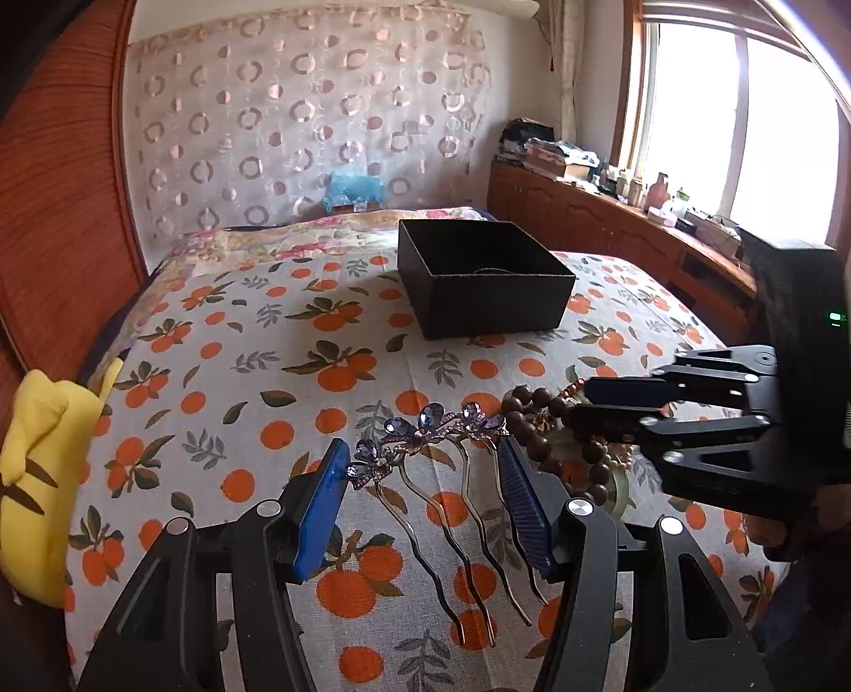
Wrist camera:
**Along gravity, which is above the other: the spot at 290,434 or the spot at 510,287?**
spot at 510,287

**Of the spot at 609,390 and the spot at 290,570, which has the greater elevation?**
spot at 290,570

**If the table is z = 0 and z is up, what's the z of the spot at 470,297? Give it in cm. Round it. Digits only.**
4

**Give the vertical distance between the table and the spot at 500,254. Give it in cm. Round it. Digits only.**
2

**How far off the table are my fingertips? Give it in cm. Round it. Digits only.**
5

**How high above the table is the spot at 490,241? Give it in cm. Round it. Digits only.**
4

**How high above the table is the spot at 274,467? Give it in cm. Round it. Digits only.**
0

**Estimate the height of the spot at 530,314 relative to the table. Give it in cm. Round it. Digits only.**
2

